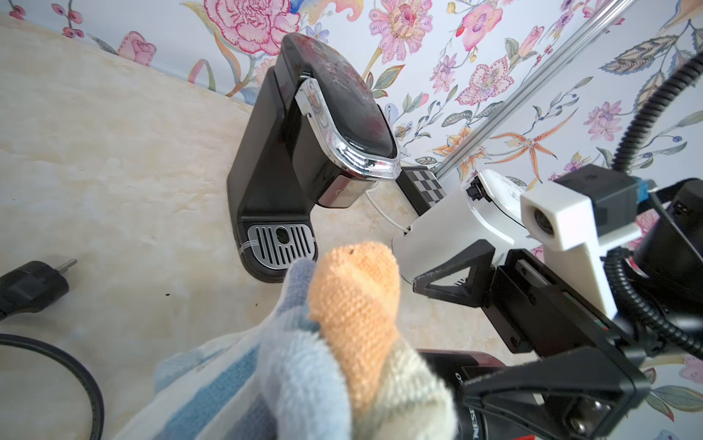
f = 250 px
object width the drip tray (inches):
2.6
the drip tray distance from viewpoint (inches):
14.2
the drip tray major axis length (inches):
4.3
